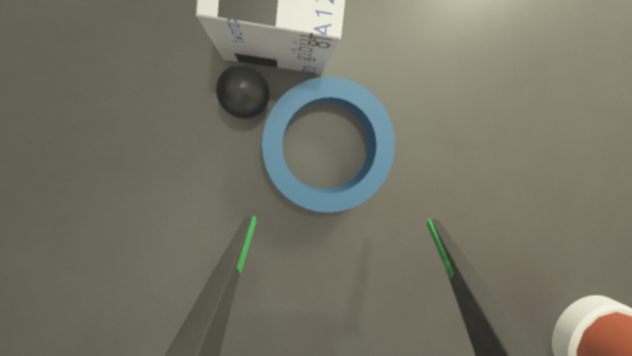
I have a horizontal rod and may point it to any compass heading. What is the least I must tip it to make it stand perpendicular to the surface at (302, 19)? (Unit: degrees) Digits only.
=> 90
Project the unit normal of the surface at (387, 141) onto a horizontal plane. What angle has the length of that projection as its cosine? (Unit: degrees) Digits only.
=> 90
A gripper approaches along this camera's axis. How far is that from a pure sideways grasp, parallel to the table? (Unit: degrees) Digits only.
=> 81
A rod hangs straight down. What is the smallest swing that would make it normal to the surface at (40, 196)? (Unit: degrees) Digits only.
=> 0
